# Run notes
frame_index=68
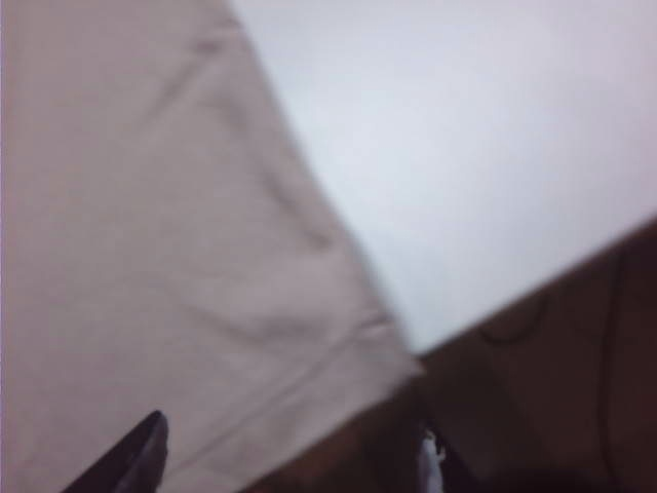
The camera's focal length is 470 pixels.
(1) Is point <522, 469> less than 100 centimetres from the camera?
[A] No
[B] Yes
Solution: [B]
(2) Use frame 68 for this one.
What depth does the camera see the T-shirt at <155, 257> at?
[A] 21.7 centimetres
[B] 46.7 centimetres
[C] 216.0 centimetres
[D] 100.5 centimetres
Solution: [A]
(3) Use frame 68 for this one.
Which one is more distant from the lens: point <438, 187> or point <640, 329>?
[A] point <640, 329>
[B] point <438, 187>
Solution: [A]
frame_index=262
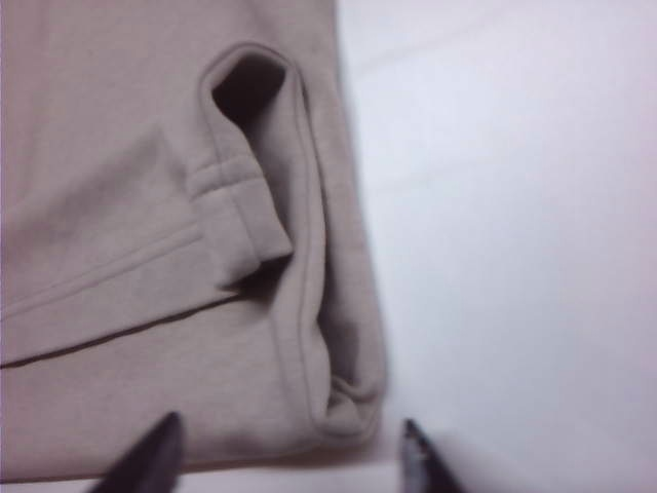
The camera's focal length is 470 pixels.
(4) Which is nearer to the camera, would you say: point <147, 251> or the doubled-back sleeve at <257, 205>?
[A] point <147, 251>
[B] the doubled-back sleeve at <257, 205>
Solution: [B]
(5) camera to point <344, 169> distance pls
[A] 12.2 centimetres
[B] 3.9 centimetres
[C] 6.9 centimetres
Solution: [A]
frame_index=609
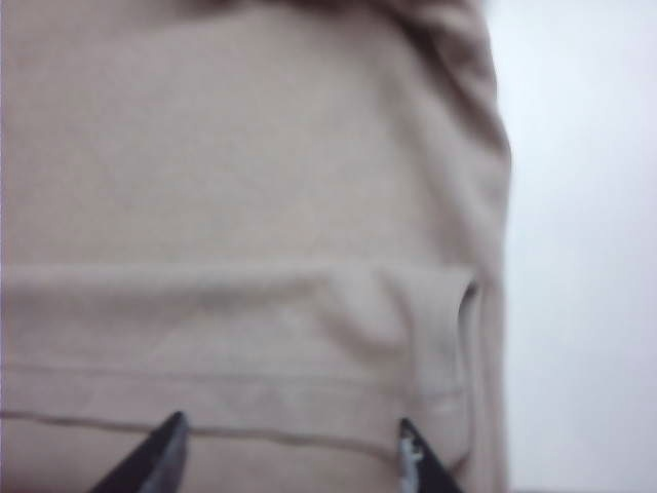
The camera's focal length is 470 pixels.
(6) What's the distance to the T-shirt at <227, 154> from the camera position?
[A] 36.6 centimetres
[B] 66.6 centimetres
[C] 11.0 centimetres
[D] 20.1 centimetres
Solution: [D]
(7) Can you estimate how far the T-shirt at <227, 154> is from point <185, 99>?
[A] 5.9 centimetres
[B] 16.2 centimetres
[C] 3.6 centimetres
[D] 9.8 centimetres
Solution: [C]
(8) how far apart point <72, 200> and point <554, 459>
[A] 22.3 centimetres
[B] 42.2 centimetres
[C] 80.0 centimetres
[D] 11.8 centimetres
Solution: [A]
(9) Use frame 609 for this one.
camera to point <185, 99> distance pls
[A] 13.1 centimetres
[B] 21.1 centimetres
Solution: [B]
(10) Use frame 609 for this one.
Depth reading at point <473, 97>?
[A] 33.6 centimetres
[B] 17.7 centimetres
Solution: [B]
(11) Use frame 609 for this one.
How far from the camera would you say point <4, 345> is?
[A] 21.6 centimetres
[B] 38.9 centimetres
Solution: [A]
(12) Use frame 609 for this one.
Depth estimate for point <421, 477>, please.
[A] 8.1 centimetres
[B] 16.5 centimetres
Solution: [A]
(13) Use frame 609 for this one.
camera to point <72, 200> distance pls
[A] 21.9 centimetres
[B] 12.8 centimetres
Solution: [A]
